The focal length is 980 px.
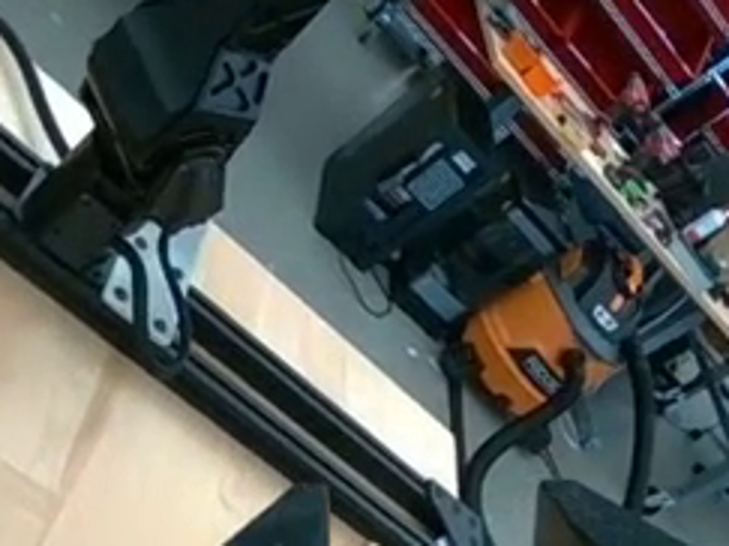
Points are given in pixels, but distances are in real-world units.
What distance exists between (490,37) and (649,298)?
42.25 inches

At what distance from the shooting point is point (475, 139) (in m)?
2.932

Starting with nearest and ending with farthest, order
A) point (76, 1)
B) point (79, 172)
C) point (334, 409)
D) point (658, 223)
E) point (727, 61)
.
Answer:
point (79, 172) → point (334, 409) → point (76, 1) → point (658, 223) → point (727, 61)

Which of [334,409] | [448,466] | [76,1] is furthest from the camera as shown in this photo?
[76,1]

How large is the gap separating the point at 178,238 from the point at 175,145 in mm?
152

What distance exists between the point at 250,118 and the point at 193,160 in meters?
0.035

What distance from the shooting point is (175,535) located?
50.7 centimetres

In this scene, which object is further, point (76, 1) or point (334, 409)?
point (76, 1)

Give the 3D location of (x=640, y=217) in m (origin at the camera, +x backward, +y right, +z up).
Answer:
(-3.141, 0.874, 0.170)

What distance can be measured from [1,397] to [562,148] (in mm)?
2623

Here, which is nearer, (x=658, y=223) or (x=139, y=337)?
(x=139, y=337)

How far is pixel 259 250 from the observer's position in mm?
2603

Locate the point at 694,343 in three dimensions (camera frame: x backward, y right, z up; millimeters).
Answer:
(-4185, 1407, -308)

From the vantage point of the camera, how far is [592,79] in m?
4.427

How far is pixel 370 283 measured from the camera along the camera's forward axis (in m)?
3.029

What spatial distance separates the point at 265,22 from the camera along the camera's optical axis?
0.458 meters

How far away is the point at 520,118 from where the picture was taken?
3127mm

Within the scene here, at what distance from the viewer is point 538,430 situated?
9.878 ft

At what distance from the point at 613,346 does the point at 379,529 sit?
8.582ft

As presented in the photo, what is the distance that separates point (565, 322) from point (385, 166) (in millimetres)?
730

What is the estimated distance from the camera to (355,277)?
117.23 inches

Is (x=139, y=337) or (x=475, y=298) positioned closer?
(x=139, y=337)

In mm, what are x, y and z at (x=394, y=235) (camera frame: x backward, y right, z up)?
(-3012, 90, 109)
